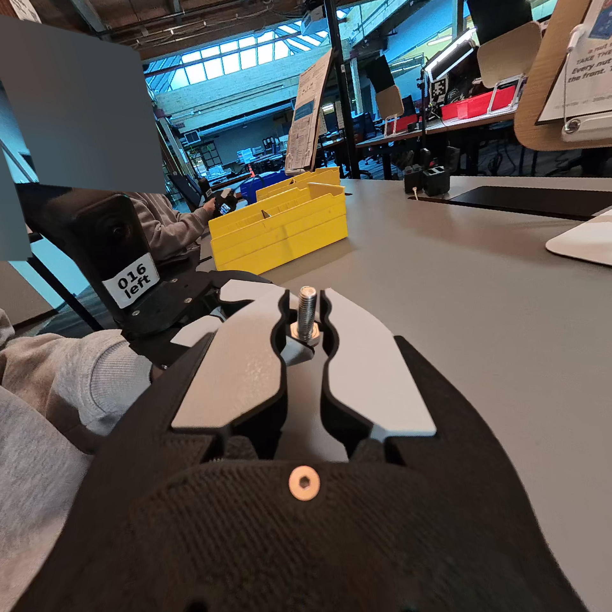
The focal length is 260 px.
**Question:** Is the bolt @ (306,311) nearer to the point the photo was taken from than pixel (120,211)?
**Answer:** yes

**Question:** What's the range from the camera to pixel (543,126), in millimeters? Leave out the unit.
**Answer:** 276

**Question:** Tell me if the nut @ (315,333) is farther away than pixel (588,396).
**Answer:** no

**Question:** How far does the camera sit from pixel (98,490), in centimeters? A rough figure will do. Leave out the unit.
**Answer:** 5

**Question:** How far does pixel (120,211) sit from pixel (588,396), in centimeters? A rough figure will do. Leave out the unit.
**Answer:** 34

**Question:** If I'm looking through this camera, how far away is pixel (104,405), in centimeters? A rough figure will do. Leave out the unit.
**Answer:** 24

